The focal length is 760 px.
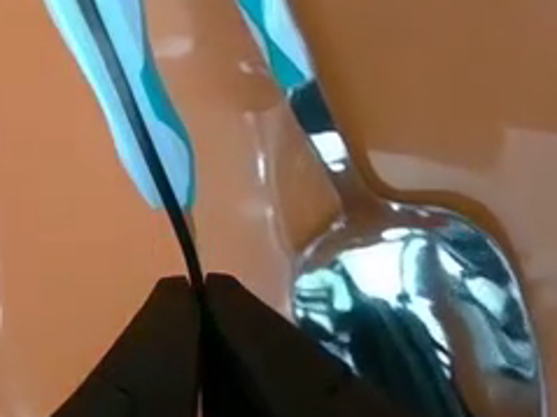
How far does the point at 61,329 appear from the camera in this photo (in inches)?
6.93

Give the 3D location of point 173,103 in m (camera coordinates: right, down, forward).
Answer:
(-0.022, -0.021, 0.152)

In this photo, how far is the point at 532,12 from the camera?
137mm

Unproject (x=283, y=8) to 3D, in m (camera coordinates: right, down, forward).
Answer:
(0.000, -0.037, 0.142)

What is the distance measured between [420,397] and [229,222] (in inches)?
2.00

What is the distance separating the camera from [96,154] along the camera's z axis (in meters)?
0.158

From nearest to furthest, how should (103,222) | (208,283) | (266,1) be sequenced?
(208,283), (266,1), (103,222)

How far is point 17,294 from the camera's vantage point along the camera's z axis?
0.174 metres

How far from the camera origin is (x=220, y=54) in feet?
0.484

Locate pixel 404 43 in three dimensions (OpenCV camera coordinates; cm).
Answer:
(2.2, -3.0, 14.2)

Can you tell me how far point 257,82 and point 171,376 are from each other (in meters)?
0.087

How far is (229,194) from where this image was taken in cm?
15.8

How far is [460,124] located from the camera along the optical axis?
14.6cm

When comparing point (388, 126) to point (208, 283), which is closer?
point (208, 283)

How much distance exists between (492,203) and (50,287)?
0.097 metres

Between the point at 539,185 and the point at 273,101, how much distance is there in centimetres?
5.0

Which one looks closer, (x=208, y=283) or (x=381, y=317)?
(x=208, y=283)

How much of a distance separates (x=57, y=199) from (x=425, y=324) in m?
0.081

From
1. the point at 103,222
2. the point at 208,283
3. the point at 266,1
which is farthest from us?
the point at 103,222

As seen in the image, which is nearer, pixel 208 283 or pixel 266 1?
pixel 208 283

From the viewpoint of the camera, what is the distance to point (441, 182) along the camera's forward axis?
15.1 cm

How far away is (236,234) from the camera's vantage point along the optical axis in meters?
0.161

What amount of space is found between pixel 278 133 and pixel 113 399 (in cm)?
9.2
